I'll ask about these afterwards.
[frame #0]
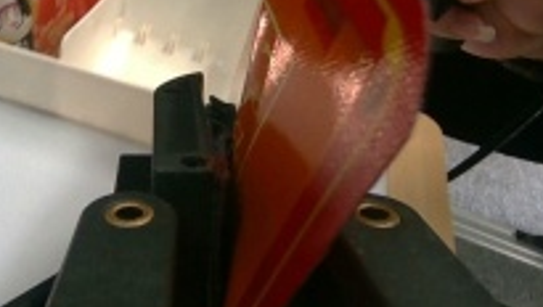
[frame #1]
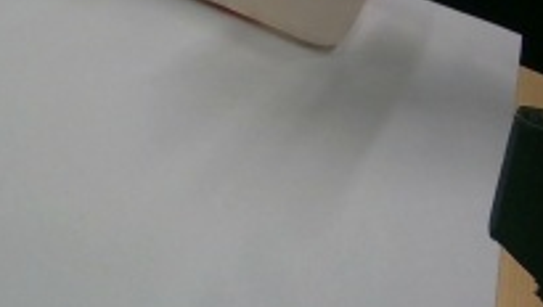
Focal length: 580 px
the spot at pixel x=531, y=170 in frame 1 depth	9 cm
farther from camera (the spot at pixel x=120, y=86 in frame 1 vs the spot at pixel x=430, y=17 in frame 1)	the spot at pixel x=430, y=17 in frame 1
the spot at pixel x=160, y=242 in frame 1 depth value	22 cm
